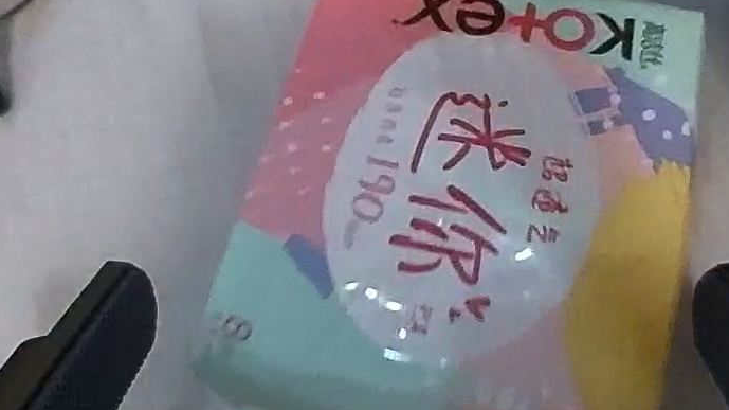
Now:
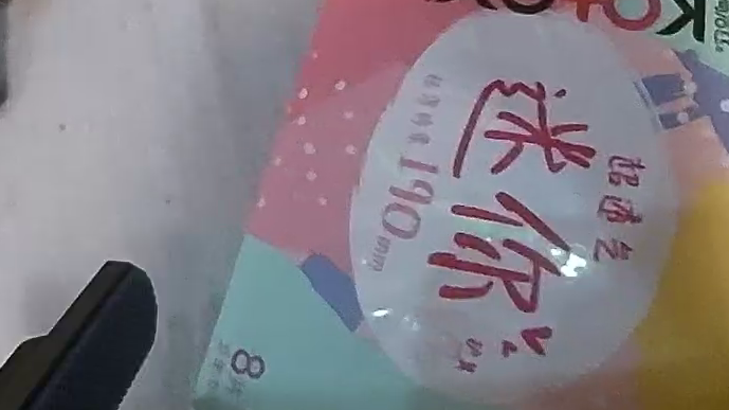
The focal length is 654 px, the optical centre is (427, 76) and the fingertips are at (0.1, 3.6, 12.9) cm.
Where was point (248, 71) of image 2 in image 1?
[238, 81]
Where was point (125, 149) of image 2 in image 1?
[123, 154]
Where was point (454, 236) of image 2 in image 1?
[410, 220]
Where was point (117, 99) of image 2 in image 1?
[117, 107]
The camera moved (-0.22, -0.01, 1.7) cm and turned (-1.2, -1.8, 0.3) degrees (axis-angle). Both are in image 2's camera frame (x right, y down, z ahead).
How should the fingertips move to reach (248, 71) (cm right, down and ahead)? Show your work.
In image 1: (238, 81)
Lens distortion: too large to triangulate
Estimated depth ≈ 15.1 cm
Right of the camera = (x − centre x) × depth / focal length = (248 − 427) × 15.1 / 654 = -4.1 cm
Down from the camera = (y − centre y) × depth / focal length = (71 − 76) × 15.1 / 654 = -0.1 cm
Offset = (right, down, depth) − fingertips = (-4.1, -0.1, 15.1) − (0.1, 3.6, 12.9) = (-4.2, -3.7, 2.2) cm
Would closing now pinch that exact spot? no
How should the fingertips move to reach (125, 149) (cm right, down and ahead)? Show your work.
In image 1: (123, 154)
Lens distortion: too large to triangulate
Estimated depth ≈ 14.8 cm
Right of the camera ≈ -7.4 cm
Down from the camera ≈ 1.8 cm
Offset = (right, down, depth) − fingertips = (-7.4, 1.8, 14.8) − (0.1, 3.6, 12.9) = (-7.5, -1.8, 1.9) cm
Would closing now pinch that exact spot? no
